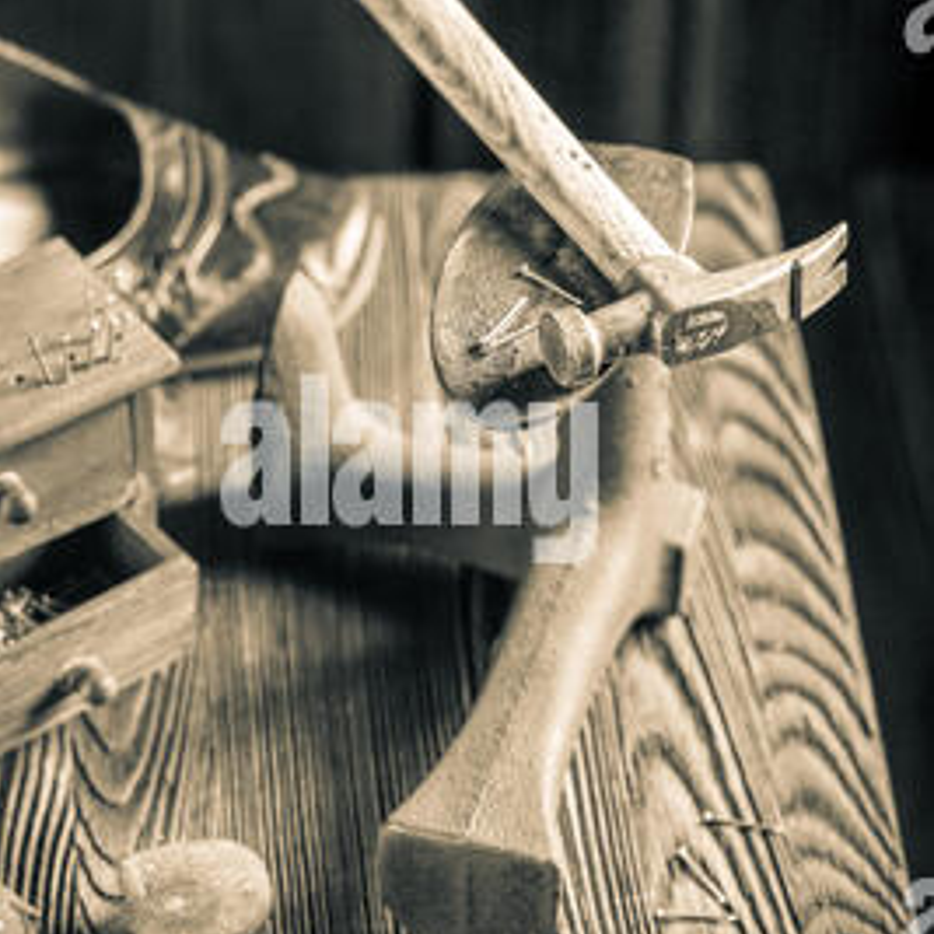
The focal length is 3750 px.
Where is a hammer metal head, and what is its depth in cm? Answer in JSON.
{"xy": [694, 309], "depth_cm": 112.4}
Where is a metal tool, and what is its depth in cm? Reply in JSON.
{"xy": [540, 701], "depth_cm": 122.3}
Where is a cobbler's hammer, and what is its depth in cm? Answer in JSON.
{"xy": [543, 148], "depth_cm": 117.8}
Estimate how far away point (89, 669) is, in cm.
122.6
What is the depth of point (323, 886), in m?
1.21
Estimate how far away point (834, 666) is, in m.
1.31
